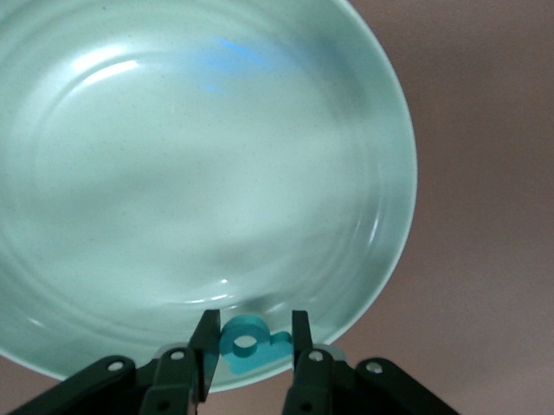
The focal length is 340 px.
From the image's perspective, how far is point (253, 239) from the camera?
0.525 feet

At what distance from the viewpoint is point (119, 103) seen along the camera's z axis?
0.128 meters

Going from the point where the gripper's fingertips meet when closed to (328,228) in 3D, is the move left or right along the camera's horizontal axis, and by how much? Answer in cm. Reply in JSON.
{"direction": "right", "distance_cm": 3.4}

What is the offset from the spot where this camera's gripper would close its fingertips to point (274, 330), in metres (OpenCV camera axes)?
(0.009, 0.004, 0.012)

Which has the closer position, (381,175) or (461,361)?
(381,175)

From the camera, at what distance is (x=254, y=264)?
16.6cm

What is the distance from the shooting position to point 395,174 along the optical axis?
0.138 meters

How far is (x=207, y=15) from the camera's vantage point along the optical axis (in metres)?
0.117

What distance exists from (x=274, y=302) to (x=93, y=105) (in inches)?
4.78

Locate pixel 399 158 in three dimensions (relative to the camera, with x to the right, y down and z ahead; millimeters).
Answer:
(48, -20, 133)

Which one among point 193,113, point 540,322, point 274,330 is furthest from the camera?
point 540,322

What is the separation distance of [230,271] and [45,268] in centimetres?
8.4

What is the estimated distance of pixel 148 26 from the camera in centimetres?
11.7

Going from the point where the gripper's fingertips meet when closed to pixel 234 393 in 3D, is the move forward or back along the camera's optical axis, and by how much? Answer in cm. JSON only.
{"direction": "forward", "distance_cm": 5.0}

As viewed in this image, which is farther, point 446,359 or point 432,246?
point 446,359

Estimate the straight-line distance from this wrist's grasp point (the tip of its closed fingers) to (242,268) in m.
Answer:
0.031

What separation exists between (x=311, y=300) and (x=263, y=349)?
0.131 ft

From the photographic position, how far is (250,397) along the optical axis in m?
0.217

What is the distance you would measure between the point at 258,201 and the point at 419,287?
111 millimetres

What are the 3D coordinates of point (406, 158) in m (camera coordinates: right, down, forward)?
(0.050, -0.020, 0.132)

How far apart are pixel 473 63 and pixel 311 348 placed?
0.136m

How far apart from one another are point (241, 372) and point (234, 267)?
47mm

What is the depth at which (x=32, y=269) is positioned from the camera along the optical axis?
0.150 meters

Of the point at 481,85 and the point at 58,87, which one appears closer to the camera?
the point at 58,87

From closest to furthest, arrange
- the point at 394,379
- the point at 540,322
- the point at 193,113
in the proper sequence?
the point at 394,379 → the point at 193,113 → the point at 540,322

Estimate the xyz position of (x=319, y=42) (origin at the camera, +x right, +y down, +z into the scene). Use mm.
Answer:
(15, -59, 119)

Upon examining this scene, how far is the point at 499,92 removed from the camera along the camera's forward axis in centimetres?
14.9
